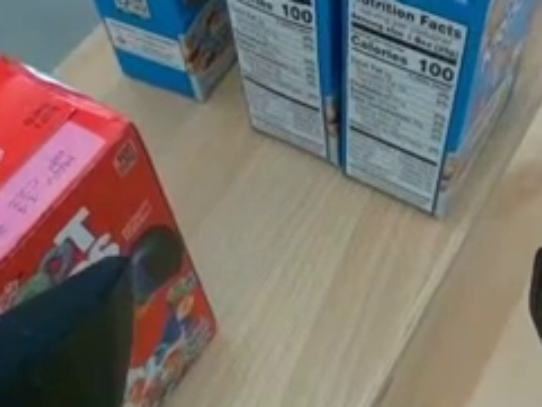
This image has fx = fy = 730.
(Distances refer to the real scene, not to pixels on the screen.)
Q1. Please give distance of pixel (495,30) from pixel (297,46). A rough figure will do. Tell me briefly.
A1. roughly 7cm

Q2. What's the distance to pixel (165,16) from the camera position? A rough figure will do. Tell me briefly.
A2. I'd estimate 27cm.

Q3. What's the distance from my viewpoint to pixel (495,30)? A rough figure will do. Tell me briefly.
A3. I'd say 21cm.

